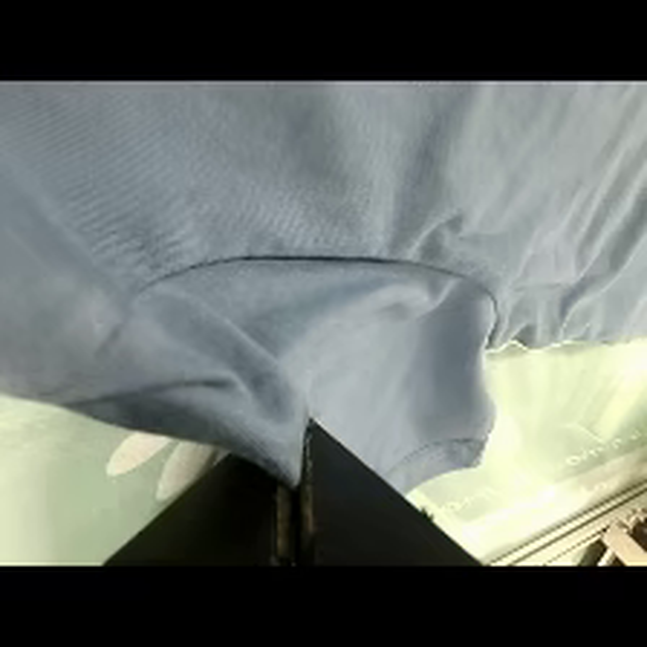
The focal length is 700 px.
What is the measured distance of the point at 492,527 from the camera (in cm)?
41.3

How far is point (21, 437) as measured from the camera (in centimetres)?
16.3

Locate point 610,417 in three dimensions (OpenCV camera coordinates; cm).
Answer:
(20.2, 5.4, 45.3)

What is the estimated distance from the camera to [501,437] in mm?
352

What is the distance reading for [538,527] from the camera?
1.555ft

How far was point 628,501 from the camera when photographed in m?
0.599

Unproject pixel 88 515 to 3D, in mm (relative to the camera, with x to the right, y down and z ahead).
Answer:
(-59, 50, 191)

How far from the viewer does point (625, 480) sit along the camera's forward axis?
565 mm

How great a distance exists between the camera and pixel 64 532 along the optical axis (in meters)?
0.189

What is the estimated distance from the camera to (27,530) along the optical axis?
7.07 inches

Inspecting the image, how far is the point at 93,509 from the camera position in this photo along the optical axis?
0.628 ft

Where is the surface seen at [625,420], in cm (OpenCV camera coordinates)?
(22.3, 5.9, 47.7)
